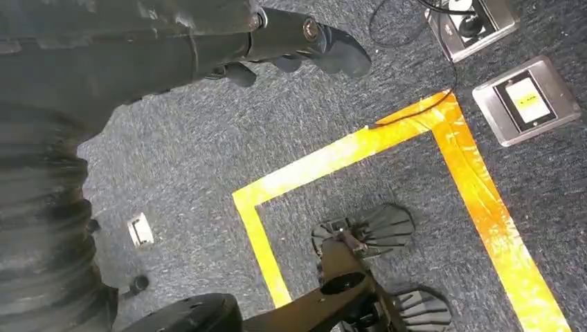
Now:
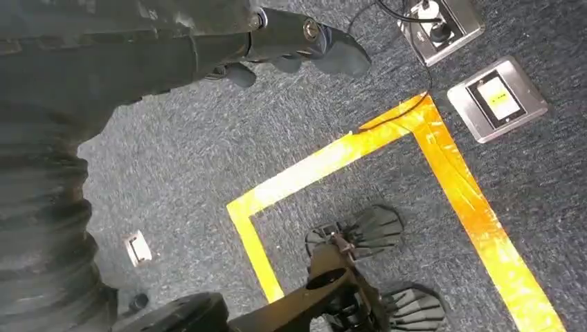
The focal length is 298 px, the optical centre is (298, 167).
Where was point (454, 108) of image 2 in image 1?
[478, 108]
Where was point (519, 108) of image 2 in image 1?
[549, 112]
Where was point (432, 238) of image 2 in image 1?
[443, 241]
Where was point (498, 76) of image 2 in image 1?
[529, 76]
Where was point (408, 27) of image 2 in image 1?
[436, 18]
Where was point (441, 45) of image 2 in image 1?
[470, 40]
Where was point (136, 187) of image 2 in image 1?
[140, 169]
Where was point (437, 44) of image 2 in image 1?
[465, 39]
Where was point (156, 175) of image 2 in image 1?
[161, 158]
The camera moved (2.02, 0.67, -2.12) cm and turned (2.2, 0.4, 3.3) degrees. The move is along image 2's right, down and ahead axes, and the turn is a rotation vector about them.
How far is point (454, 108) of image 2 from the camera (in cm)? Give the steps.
Match in image 1: (478, 108)
Lens distortion: small
Without the rotation = (478, 108) rotated by (-2.2, -0.4, -3.3) degrees = (471, 110)
Disparity in x = 471 - 454 = 17 px
Pixels from centre = 471 - 298 = 173 px
Depth = (focal length · move right - pixels from centre · move ahead) / disparity = (298 · 2.02 - 173 · (-2.12)) / 17 = (601.96 - (-366.76)) / 17 = 968.72 / 17 = 57.0 cm
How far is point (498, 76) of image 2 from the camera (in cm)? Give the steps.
Match in image 1: (529, 76)
Lens distortion: small
Without the rotation = (529, 76) rotated by (-2.2, -0.4, -3.3) degrees = (518, 76)
Disparity in x = 518 - 498 = 20 px
Pixels from centre = 518 - 298 = 220 px
Depth = (focal length · move right - pixels from centre · move ahead) / disparity = (298 · 2.02 - 220 · (-2.12)) / 20 = (601.96 - (-466.4)) / 20 = 1068.36 / 20 = 53.4 cm
